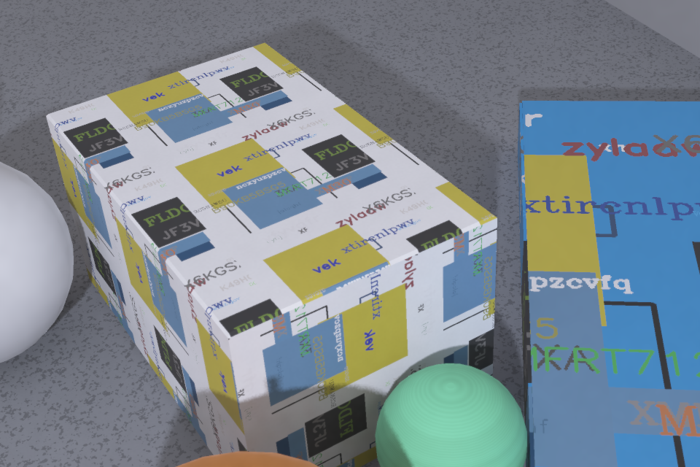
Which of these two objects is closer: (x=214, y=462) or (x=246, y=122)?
(x=214, y=462)

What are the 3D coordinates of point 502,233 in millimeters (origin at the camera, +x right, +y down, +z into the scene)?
(55, 0, 384)

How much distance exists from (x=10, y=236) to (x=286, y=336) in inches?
3.97

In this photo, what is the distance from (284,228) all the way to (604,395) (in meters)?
0.097

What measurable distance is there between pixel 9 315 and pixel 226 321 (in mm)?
93

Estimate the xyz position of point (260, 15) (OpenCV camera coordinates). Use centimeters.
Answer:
(-4.5, -11.0, 54.0)

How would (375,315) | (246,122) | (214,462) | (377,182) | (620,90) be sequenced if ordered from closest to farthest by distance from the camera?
(214,462) < (375,315) < (377,182) < (246,122) < (620,90)

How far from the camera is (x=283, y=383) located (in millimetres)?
265

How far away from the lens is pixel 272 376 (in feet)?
0.859

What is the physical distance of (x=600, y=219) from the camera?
34.9 centimetres

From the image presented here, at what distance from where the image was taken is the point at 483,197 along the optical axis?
0.402m

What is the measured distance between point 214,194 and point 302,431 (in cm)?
6.9

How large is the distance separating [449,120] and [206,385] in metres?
0.203

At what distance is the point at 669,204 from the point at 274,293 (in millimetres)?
159

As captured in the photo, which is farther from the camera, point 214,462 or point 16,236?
point 16,236

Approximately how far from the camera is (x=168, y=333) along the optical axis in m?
0.299

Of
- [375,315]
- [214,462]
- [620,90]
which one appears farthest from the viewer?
[620,90]

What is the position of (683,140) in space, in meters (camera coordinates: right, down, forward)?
(0.120, -0.034, 0.384)

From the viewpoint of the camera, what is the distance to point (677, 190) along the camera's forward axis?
360 millimetres

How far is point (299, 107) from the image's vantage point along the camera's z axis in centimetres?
32.9

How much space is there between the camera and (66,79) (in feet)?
1.631

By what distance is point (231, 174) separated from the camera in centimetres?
30.1
